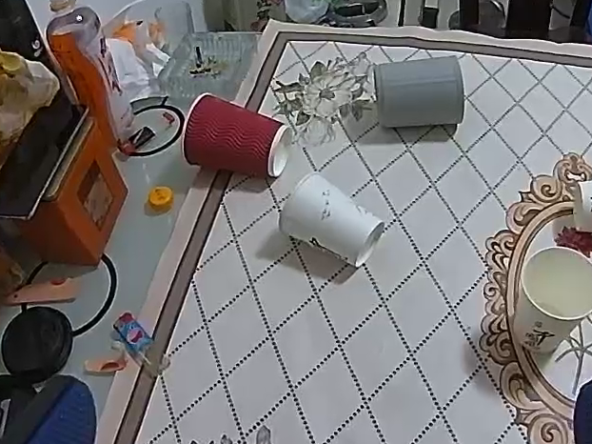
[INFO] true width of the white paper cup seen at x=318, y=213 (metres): 0.06
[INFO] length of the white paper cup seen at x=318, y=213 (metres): 0.10
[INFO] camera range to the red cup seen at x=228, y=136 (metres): 0.65
